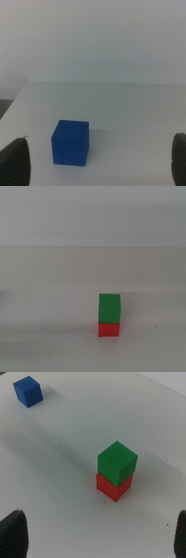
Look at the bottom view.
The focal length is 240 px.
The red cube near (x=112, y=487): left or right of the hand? Right.
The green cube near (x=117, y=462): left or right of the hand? Right.
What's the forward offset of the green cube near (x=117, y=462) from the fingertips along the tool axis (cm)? 28.4 centimetres.
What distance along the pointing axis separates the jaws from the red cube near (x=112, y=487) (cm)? 30.6 centimetres.
